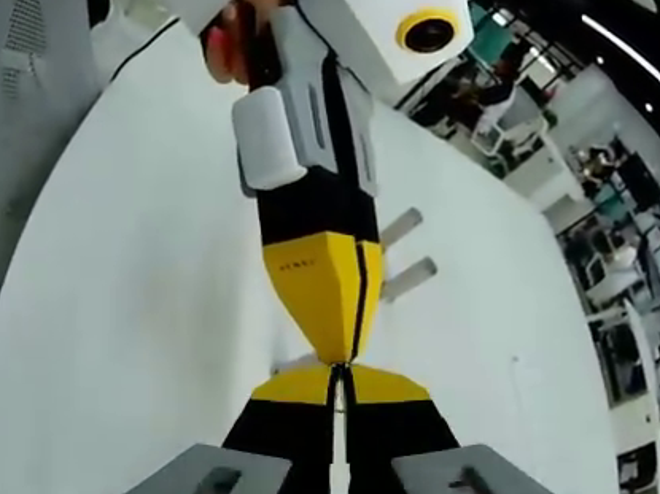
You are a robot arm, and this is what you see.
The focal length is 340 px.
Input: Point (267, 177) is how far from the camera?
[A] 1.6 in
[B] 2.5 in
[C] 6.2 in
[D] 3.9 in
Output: D
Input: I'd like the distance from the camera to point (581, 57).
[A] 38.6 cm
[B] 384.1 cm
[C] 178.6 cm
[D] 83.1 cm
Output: B
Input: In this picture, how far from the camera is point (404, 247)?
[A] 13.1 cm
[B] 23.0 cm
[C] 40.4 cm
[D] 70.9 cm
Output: C
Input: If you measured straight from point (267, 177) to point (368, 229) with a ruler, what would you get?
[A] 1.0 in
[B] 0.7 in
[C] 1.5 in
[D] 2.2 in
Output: D
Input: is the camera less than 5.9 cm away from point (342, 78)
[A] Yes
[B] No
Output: B
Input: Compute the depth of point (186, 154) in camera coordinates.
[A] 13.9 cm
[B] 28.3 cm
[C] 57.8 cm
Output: B
